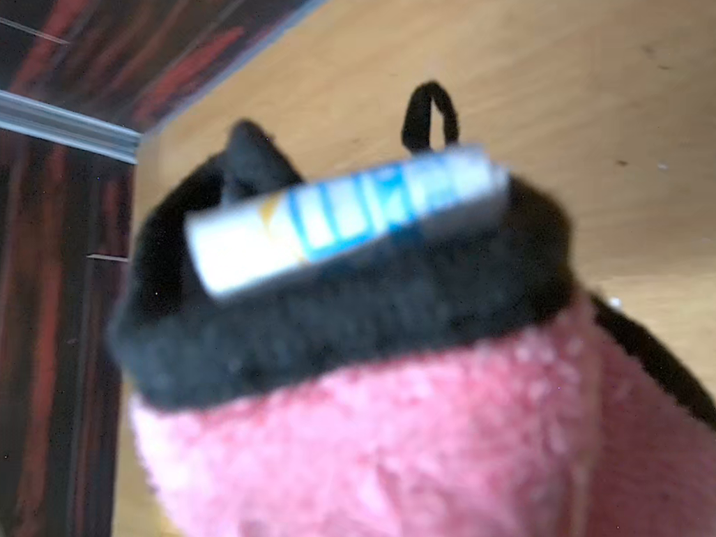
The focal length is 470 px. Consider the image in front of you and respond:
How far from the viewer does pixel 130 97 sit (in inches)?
29.35

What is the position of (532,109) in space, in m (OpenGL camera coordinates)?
(0.117, 0.098, -0.302)

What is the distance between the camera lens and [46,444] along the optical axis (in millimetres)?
758

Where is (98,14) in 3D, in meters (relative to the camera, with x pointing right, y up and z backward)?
(-0.297, 0.273, -0.555)

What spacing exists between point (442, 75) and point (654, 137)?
16.6 centimetres

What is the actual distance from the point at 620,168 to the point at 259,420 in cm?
27.2

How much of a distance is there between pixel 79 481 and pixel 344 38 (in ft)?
2.487

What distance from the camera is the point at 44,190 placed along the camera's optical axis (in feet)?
2.598

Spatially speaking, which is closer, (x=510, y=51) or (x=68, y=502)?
(x=510, y=51)

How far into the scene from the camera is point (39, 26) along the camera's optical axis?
573 mm

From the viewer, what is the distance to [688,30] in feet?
0.789

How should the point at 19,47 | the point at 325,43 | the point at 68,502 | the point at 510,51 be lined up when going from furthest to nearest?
the point at 68,502 → the point at 19,47 → the point at 325,43 → the point at 510,51

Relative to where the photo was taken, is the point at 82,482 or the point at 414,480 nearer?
the point at 414,480

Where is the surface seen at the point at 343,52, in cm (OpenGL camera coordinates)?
(-1.2, 19.5, -45.2)

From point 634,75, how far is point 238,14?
0.459m

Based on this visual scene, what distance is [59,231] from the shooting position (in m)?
0.800

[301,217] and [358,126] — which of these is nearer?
[301,217]

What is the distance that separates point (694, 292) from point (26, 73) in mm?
818

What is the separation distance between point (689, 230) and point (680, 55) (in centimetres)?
9.0

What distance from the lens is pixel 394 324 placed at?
4.8cm

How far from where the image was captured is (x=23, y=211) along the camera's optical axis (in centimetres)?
76.8

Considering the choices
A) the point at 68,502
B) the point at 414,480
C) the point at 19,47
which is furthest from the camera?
the point at 68,502

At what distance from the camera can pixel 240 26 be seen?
57.8 centimetres
